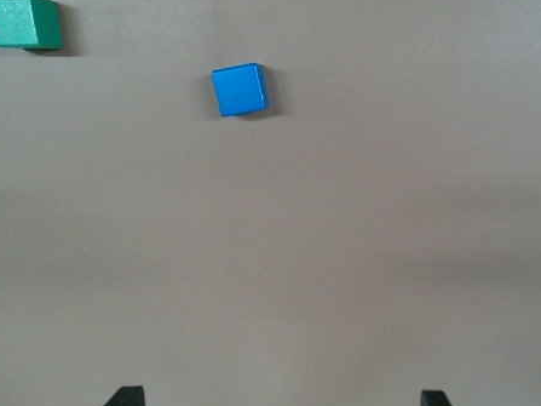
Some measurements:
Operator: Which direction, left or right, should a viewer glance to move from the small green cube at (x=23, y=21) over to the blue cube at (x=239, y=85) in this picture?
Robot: right
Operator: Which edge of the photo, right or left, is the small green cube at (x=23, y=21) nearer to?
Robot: left
